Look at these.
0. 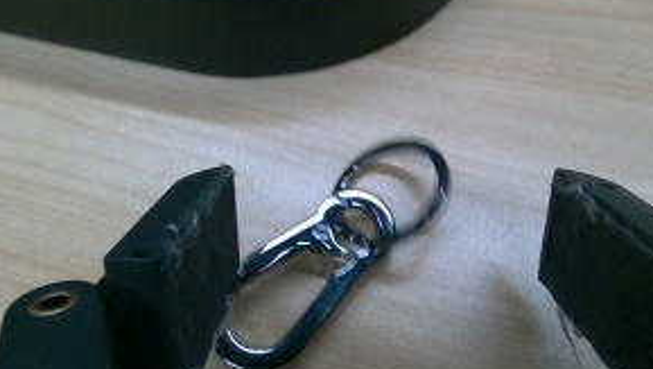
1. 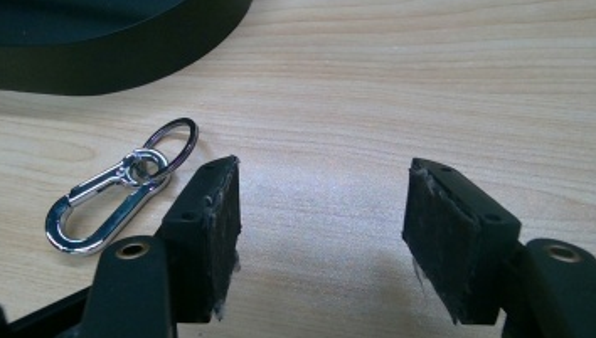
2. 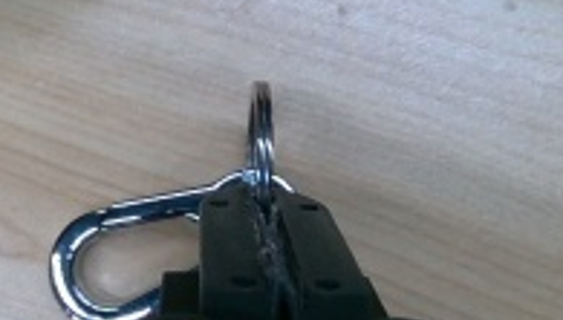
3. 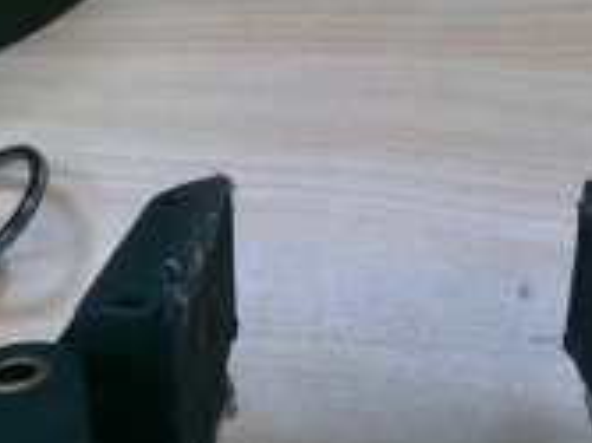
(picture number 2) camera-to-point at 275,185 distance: 119 mm.
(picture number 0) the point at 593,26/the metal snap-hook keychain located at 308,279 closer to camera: The metal snap-hook keychain located at 308,279.
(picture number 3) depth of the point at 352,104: 157 mm.
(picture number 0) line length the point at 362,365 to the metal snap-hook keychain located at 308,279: 23 mm.
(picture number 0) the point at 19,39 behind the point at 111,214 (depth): 31 mm.
